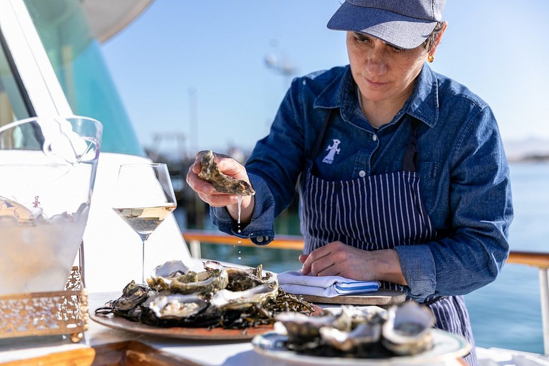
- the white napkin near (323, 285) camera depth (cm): 152.7
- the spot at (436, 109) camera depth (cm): 189.0
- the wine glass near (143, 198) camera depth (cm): 146.9
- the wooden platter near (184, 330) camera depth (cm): 122.3
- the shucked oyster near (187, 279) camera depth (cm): 132.5
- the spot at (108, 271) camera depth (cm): 215.8
